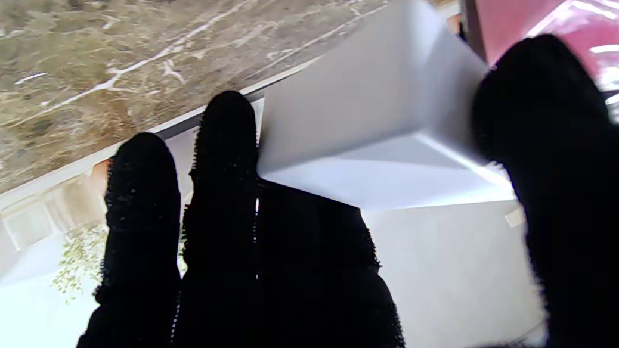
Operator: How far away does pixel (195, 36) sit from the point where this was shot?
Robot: 0.339 m
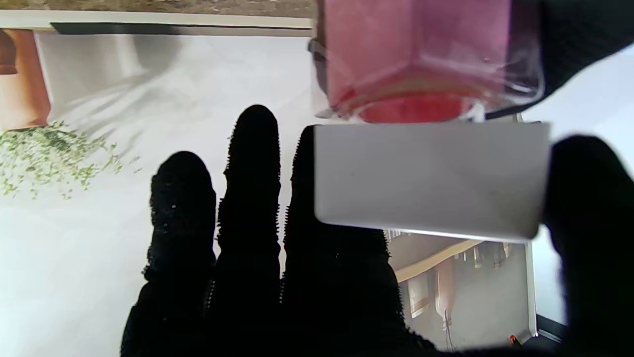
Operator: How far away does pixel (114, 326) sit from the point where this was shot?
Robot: 0.506 m
